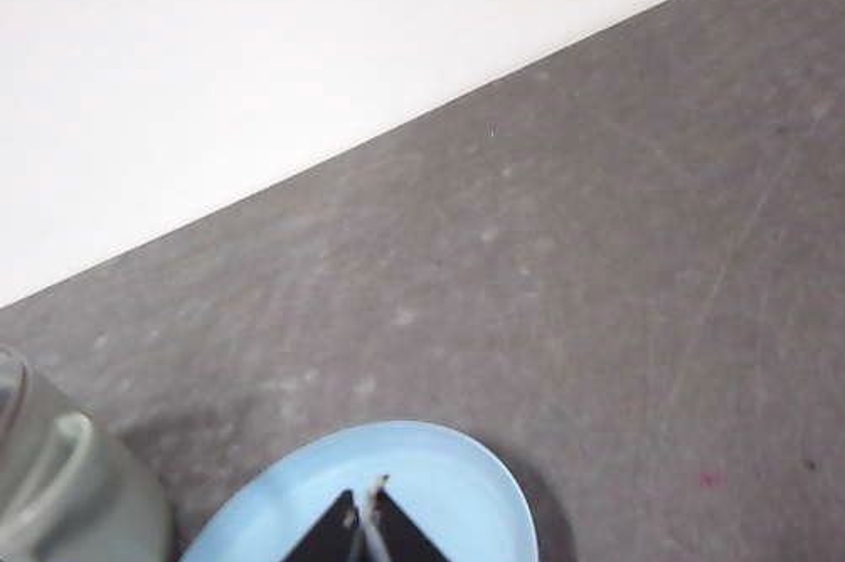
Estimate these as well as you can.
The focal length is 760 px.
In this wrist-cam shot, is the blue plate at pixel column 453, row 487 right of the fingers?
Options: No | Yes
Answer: Yes
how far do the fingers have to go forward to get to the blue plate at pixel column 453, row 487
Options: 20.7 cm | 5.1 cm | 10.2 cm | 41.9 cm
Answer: 20.7 cm
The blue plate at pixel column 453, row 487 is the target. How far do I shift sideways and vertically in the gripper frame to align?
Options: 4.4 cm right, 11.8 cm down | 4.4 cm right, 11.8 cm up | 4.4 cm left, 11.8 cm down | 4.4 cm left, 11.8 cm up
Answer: 4.4 cm right, 11.8 cm down
